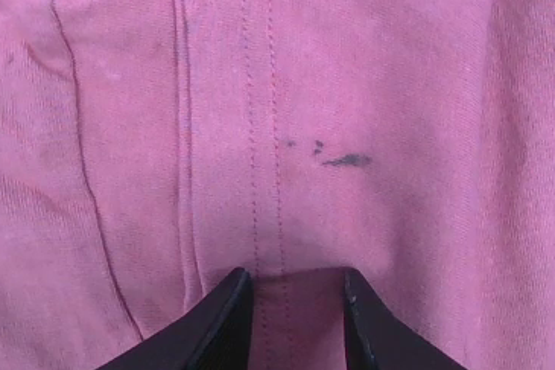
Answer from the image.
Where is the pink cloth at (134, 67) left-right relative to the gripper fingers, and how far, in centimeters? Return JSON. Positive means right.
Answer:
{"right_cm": -3.7}
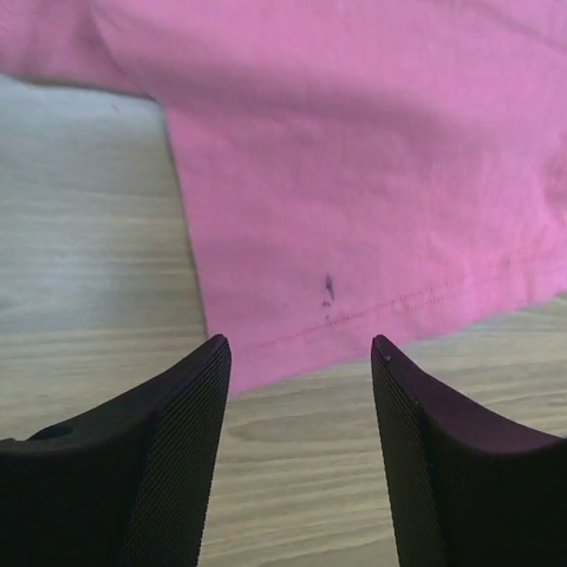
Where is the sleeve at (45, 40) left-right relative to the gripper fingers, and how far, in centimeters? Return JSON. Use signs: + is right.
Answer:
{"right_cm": -8.5}
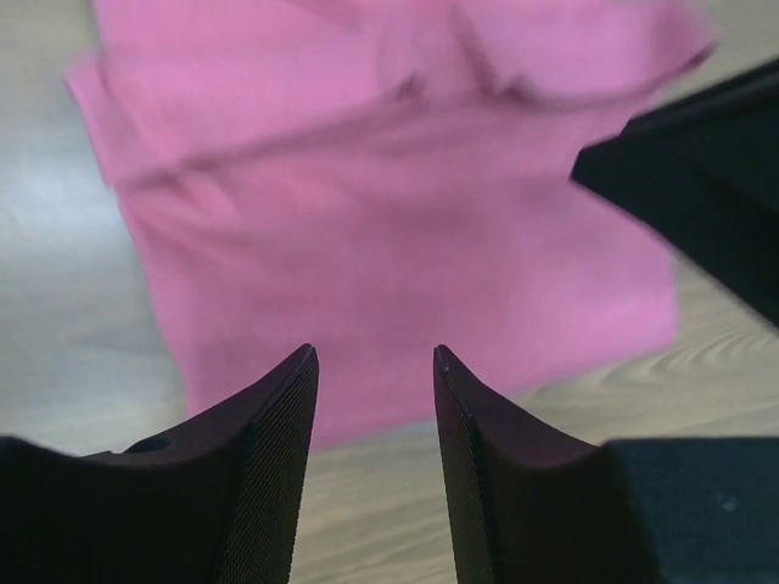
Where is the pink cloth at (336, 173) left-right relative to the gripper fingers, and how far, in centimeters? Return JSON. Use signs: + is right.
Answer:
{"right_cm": -1.9}
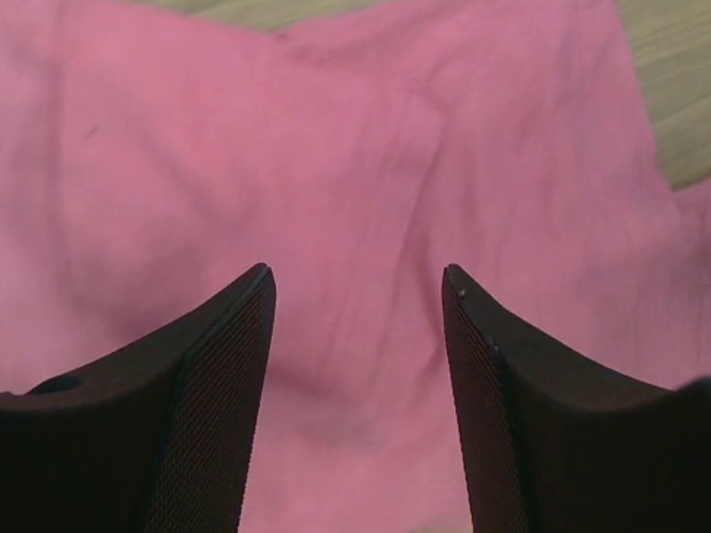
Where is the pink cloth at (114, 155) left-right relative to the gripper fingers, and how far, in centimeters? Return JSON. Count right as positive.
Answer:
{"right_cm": -11.3}
